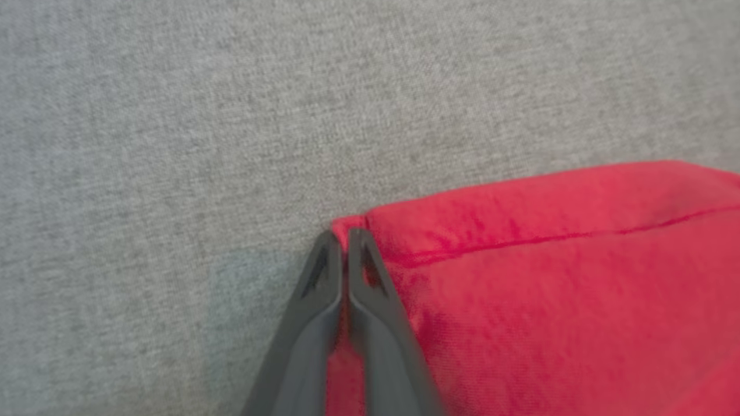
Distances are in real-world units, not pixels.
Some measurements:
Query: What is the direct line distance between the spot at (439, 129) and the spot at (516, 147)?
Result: 2.1 centimeters
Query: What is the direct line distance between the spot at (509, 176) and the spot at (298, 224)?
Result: 5.5 centimeters
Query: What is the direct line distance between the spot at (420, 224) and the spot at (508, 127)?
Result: 3.5 centimeters
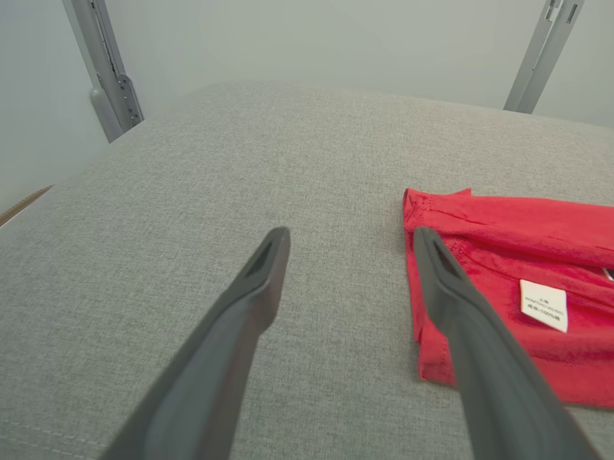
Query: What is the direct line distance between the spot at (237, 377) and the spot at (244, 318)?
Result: 1.3 centimeters
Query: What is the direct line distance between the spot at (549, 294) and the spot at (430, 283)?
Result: 14.5 centimeters
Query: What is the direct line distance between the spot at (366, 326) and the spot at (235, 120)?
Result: 27.8 centimeters
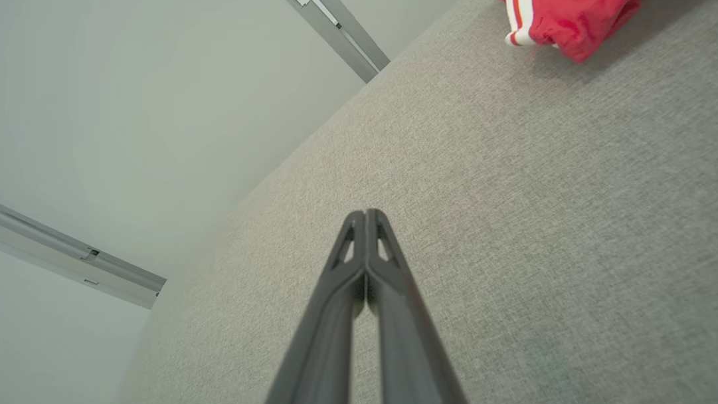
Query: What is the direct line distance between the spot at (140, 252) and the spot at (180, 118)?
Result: 53.3 centimeters
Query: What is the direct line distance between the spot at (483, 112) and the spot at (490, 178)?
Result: 5.9 centimeters
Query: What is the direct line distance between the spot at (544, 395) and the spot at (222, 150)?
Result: 85.5 centimeters
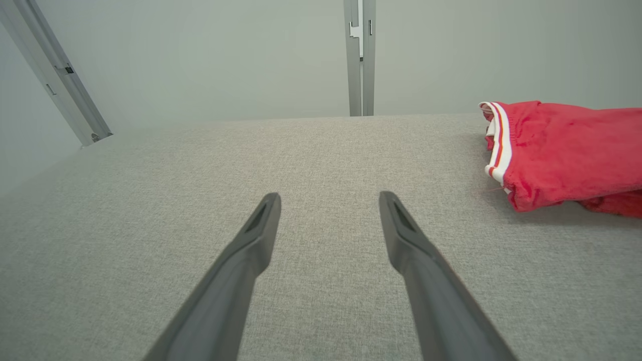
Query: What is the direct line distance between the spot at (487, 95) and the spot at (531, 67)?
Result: 11.8 centimeters
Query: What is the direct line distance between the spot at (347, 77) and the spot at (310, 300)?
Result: 66.8 centimeters
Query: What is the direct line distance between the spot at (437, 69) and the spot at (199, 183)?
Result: 66.5 centimeters
